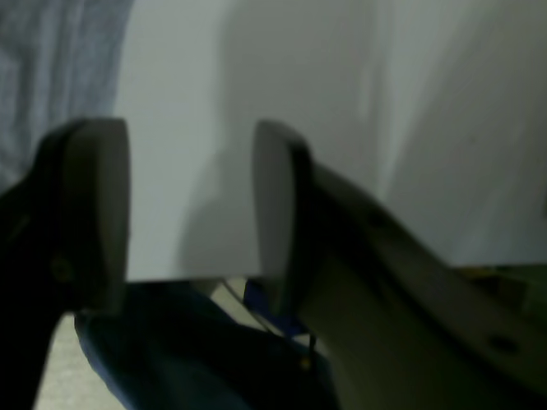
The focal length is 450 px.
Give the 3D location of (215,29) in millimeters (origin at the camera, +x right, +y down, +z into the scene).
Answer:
(-29, -89, 223)

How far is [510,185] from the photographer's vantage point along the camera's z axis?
515mm

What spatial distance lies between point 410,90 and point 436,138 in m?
0.062

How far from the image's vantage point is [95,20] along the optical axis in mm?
180

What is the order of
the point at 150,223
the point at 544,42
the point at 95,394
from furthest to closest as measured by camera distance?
the point at 95,394, the point at 544,42, the point at 150,223

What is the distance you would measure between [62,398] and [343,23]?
3.791ft

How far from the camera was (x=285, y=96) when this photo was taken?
0.269m

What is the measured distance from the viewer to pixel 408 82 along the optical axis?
0.349 meters

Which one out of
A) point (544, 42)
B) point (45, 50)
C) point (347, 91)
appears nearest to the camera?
point (45, 50)

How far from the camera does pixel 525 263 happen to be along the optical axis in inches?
23.55

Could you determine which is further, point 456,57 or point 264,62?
point 456,57

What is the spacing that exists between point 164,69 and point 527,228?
0.504 metres

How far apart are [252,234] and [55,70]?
0.498 feet

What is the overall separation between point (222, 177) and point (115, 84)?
0.083 m

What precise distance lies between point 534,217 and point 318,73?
410 millimetres

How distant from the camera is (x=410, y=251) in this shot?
0.074 m

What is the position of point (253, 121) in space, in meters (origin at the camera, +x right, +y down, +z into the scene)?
(-0.012, -0.048, 0.257)

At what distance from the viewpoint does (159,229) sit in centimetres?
23.4

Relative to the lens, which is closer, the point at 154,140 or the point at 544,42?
the point at 154,140

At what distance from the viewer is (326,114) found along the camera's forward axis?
0.298 m

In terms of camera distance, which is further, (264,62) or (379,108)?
(379,108)

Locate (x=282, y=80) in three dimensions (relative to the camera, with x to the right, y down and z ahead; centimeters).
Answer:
(0.4, -7.2, 26.4)

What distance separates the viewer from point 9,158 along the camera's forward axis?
0.569 ft
